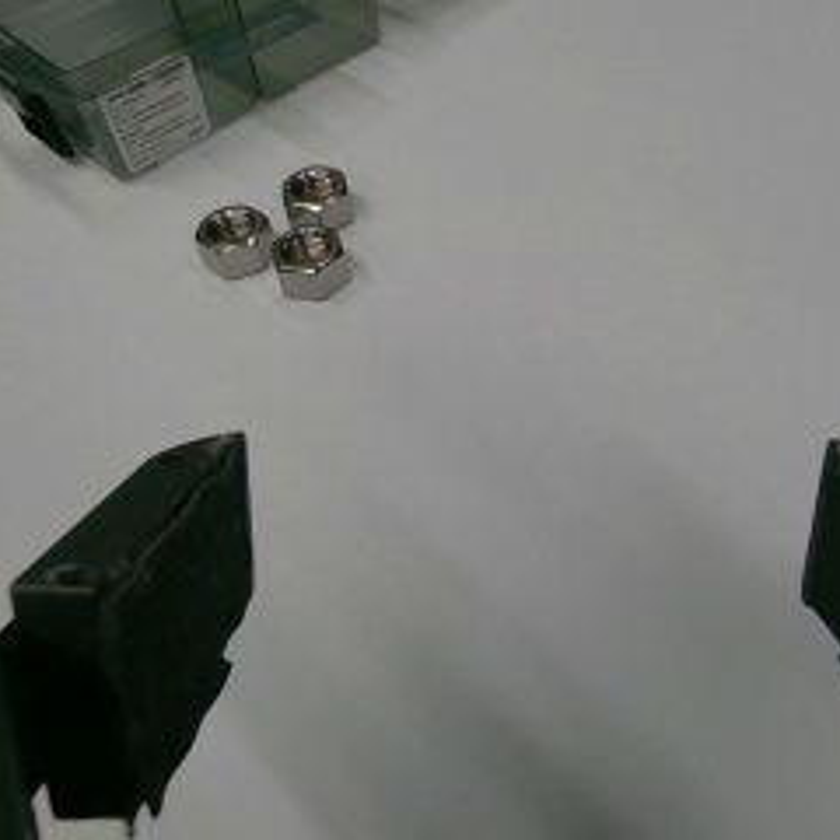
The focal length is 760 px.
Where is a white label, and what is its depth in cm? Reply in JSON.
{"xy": [152, 103], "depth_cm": 26.0}
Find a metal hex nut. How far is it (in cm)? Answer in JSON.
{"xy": [316, 201], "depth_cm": 25.6}
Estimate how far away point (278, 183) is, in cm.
26.7
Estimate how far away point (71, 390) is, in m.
0.22
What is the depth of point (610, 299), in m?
0.22
